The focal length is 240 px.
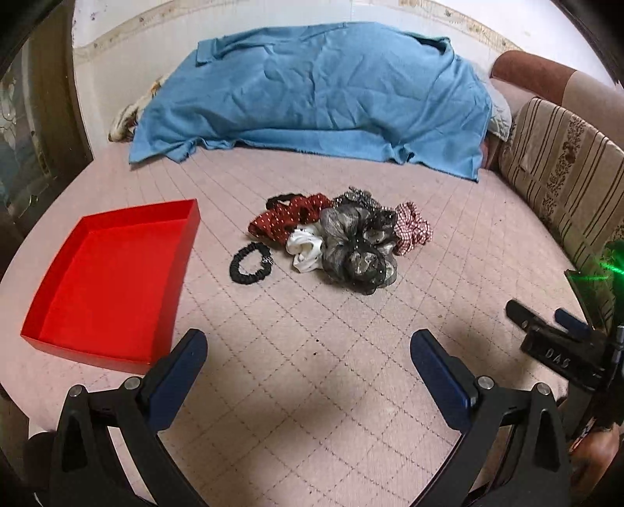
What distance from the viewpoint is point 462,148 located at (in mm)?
493

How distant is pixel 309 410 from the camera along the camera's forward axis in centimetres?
16.5

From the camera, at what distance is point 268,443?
0.144 meters

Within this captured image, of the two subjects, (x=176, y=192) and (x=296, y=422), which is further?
(x=176, y=192)

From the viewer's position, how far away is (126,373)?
0.160 meters

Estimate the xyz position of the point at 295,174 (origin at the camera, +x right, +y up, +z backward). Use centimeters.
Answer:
(-2.7, 16.3, -42.4)

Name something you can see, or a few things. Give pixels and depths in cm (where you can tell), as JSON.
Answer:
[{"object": "blue blanket", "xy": [312, 94], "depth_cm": 44.9}, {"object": "striped cushion", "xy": [562, 168]}, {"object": "empty red tray", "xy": [105, 281], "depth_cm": 22.4}, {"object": "thin black scrunchie", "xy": [250, 267], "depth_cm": 26.8}]

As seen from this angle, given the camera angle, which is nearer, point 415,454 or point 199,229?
point 415,454

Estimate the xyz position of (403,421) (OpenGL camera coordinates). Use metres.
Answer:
(0.079, -0.134, -0.158)

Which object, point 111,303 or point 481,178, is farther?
point 481,178

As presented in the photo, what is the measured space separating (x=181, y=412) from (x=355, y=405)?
146 mm

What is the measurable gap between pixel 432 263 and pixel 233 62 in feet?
2.405

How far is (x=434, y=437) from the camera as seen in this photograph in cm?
14.4

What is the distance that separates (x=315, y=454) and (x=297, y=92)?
61.7 centimetres

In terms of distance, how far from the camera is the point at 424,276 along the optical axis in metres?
0.274

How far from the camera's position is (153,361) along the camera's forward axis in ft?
0.491

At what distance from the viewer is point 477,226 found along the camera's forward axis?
1.170 ft

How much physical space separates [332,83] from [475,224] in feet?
1.406
